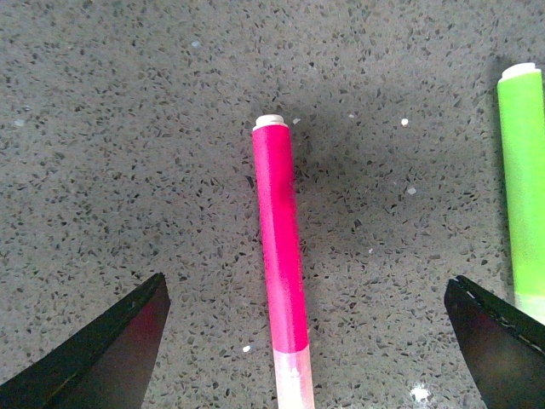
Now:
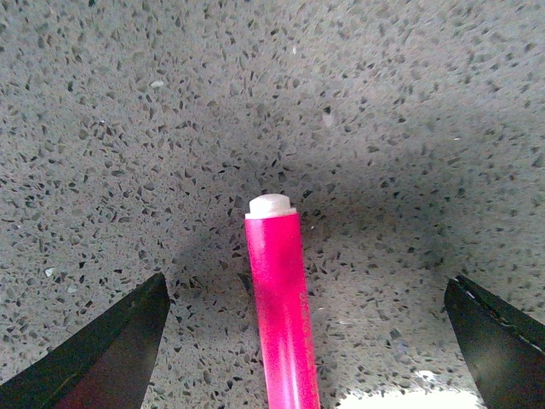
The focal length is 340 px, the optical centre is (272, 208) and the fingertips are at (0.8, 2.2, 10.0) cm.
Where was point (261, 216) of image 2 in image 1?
[264, 126]
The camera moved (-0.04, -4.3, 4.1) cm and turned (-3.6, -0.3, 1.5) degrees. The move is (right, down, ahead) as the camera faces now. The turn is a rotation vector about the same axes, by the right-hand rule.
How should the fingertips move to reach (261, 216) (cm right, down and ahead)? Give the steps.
In image 1: (264, 126)
Lens distortion: small
Corrected for the turn = (264, 126) rotated by (3.6, 0.3, -1.5) degrees = (263, 103)
Parallax in y = 103 − 216 = -113 px
Pixels from centre = 103 − 208 = -105 px
Depth = (focal length × move down − pixels from centre × move ahead) ÷ parallax = (340 × (-4.3) − (-105) × 4.1) ÷ (-113) = (-1462 − (-430.5)) ÷ (-113) = -1031.5 ÷ (-113) = 9.1 cm
Right of the camera = (x − centre x) × depth ÷ focal length = (261 − 272) × 9.1 ÷ 340 = -0.3 cm
Down from the camera = (y − centre y) × depth ÷ focal length = (216 − 208) × 9.1 ÷ 340 = 0.2 cm
From the fingertips = (right, down, depth) − fingertips = (-0.3, 0.2, 9.1) − (0.8, 2.2, 10.0) = (-1.1, -2.0, -0.9) cm
Would the fingertips close on that exact spot? no
